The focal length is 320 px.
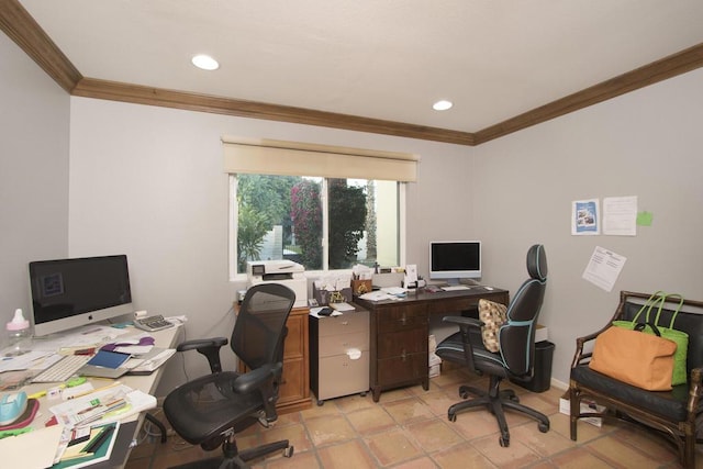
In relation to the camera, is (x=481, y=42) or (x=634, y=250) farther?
(x=634, y=250)

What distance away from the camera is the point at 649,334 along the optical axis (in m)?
2.00

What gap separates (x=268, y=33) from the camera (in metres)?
1.84

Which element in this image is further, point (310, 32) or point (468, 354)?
point (468, 354)

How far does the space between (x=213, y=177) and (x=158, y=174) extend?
40 cm

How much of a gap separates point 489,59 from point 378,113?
1164 millimetres

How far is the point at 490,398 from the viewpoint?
2439 mm

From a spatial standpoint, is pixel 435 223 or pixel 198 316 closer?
pixel 198 316

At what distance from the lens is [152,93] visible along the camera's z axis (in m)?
2.50

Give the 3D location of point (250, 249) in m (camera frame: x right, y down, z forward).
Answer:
(-0.92, 0.14, 2.94)

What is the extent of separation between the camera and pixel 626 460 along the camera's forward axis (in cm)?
196

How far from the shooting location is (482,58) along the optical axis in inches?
82.9

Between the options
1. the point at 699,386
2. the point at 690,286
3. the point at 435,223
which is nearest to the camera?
the point at 699,386

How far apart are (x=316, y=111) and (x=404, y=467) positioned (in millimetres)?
2839

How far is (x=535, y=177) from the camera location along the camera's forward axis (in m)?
3.08

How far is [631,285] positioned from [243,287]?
3.07 m

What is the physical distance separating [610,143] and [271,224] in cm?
289

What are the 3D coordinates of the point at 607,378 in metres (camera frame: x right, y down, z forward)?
(1.60, 0.90, 2.01)

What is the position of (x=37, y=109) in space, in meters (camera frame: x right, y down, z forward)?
(-1.92, -0.77, 1.97)

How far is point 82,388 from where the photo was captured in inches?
51.3

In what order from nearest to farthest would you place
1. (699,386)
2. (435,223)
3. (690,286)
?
(699,386)
(690,286)
(435,223)

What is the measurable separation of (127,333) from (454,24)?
2645 millimetres

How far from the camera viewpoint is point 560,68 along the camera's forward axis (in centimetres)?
224
